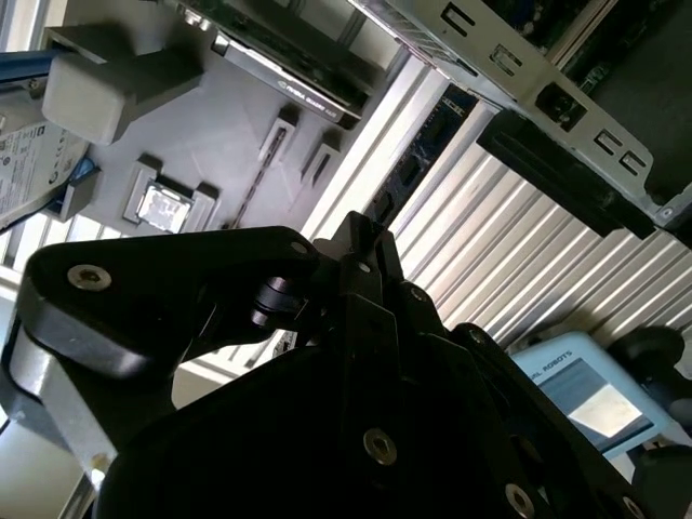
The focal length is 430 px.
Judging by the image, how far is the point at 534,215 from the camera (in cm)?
36.3

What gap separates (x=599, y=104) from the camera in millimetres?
294

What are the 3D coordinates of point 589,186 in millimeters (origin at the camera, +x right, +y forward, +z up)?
(112, 195, 33)

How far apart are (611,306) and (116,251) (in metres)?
0.457

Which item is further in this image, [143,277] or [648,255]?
[648,255]

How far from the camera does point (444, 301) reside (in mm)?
406

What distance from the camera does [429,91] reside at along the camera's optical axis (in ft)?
1.017

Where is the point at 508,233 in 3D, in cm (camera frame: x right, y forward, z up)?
(14.2, 37.1, 2.2)

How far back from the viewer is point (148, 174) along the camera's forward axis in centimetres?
32.2

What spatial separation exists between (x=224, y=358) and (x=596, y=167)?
37.8cm

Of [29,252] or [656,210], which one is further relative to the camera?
[29,252]

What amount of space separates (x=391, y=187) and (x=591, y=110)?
0.260 ft

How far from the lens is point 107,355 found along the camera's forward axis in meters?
0.065

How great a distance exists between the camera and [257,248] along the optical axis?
101 millimetres

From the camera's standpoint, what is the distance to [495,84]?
5.94 inches

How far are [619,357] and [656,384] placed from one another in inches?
1.58
